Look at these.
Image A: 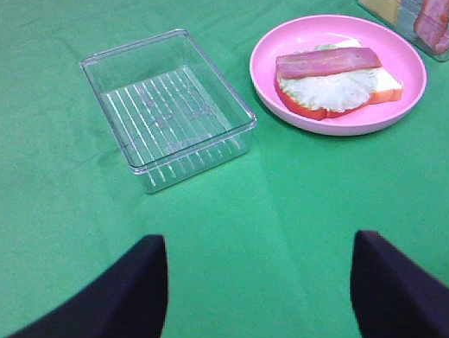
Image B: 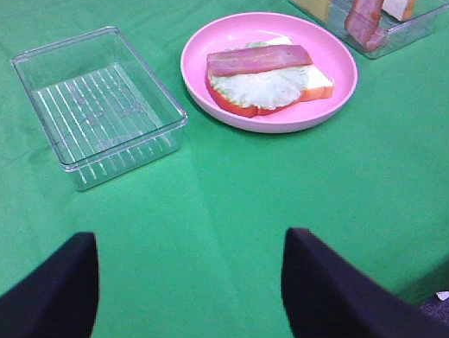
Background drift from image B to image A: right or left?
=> Right.
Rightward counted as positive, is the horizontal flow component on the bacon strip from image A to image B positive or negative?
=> Negative.
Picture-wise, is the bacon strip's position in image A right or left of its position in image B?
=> Right.
